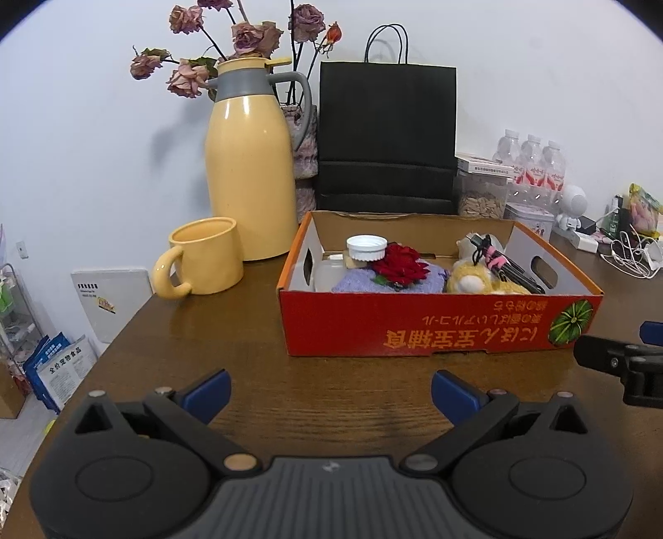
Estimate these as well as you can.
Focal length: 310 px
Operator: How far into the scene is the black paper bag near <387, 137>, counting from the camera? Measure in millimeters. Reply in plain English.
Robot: Its depth is about 504 millimetres.
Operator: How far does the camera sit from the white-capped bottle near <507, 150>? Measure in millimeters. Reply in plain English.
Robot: 547 millimetres, roughly.
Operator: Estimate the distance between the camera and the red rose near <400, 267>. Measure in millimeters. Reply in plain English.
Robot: Approximately 304 millimetres.
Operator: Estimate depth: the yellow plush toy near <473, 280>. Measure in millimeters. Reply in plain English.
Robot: That's 286 millimetres.
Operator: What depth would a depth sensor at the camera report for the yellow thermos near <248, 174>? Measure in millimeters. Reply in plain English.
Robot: The camera is 398 millimetres from the yellow thermos near <248, 174>.
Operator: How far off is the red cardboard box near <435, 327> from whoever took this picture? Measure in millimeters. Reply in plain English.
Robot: That's 253 millimetres.
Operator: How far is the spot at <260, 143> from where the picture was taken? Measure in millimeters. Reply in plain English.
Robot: 384 millimetres, roughly.
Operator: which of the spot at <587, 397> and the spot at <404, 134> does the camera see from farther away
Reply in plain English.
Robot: The spot at <404, 134> lies farther out.
